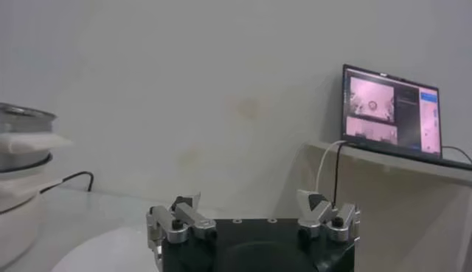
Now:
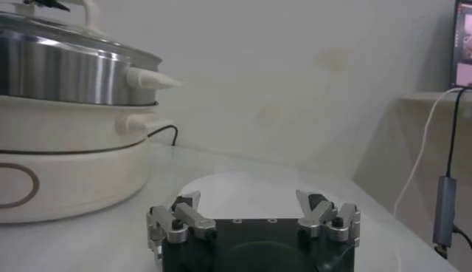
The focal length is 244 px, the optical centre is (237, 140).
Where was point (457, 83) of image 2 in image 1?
[347, 133]
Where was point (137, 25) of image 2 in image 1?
[52, 68]
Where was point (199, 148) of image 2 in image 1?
[117, 193]
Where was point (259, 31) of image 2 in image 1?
[179, 81]
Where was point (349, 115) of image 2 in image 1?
[264, 159]
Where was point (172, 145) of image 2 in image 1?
[88, 191]
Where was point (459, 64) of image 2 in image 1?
[348, 117]
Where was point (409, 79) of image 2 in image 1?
[314, 127]
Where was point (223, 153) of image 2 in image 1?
[143, 198]
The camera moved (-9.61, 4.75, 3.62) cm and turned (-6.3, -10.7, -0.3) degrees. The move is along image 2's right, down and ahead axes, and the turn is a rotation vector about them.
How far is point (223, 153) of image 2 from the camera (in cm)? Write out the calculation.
Match in image 1: (143, 198)
Lens distortion: small
Corrected for the turn = (143, 198) rotated by (6.3, 10.7, 0.3) degrees = (193, 168)
Parallax in x = 193 - 223 = -30 px
Pixels from centre = 193 - 237 = -44 px
Depth = (focal length × move right - pixels from centre × move ahead) / parallax = (244 × (-9.61) - (-44) × 3.62) / (-30) = (-2344.84 - (-159.28)) / (-30) = -2185.56 / (-30) = 72.9 cm
